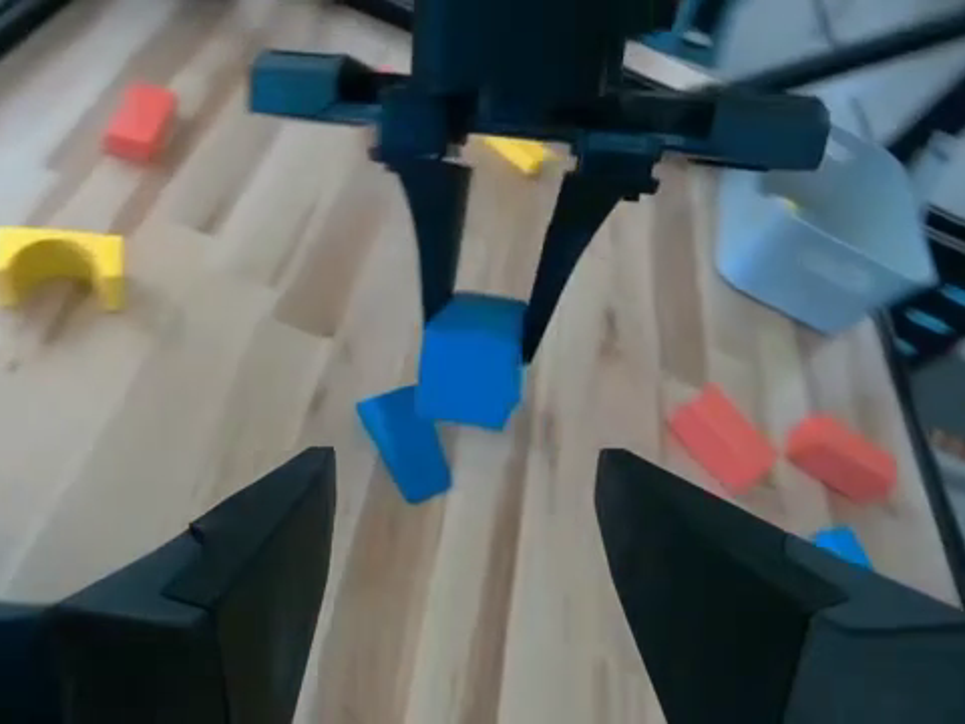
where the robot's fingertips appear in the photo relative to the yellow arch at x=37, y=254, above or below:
below
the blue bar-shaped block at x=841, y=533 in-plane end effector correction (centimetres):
25.8 to the right, then 18.4 down
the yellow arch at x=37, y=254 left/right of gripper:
left
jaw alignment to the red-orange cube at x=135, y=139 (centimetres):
19.3 to the left, then 5.1 up
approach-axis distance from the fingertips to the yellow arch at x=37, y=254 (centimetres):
24.2
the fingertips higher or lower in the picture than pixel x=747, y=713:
higher
